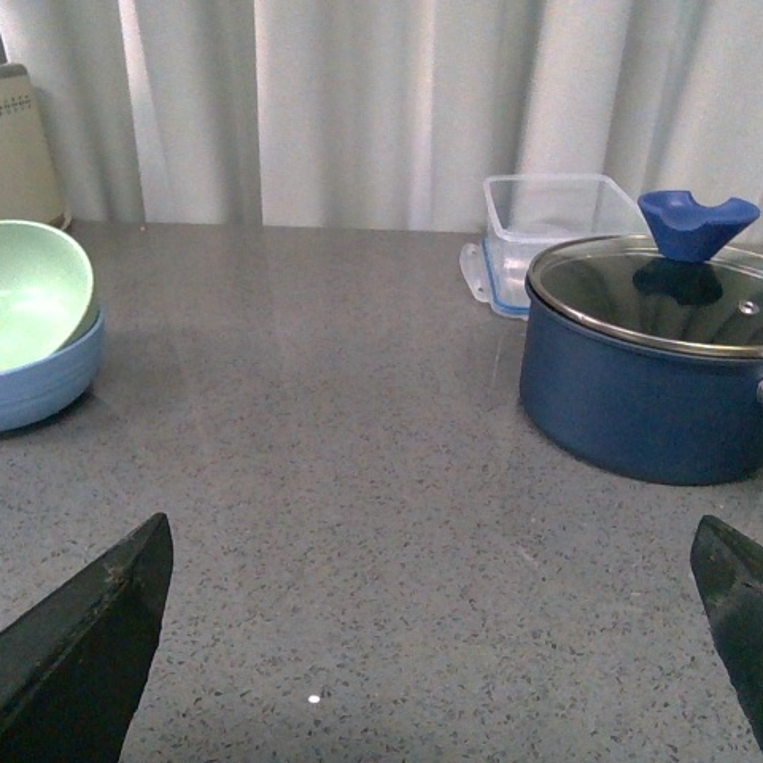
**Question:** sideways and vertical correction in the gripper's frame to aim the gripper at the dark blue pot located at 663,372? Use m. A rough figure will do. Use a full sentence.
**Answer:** The alignment correction needed for the dark blue pot located at 663,372 in the end effector's frame is 0.14 m right and 0.08 m down.

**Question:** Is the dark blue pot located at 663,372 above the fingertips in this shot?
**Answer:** Yes.

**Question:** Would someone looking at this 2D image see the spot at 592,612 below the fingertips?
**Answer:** Yes.

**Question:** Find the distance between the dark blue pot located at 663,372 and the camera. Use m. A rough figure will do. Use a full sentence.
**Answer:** Along the camera's viewing axis, the dark blue pot located at 663,372 is 0.32 m out.

